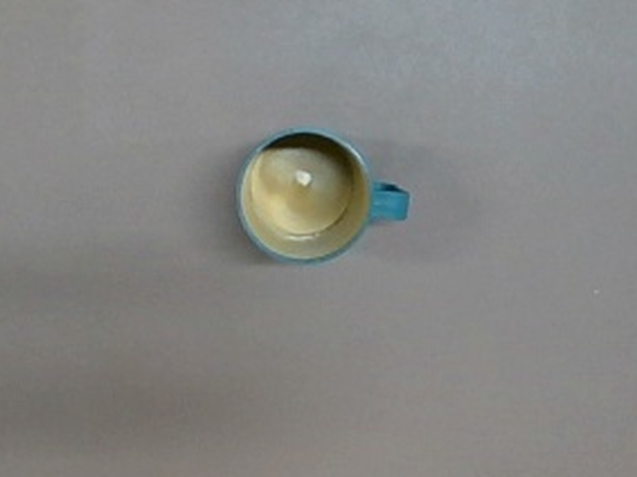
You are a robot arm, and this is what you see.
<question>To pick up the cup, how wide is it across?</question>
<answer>0.091 metres</answer>
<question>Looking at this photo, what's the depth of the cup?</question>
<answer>0.613 metres</answer>
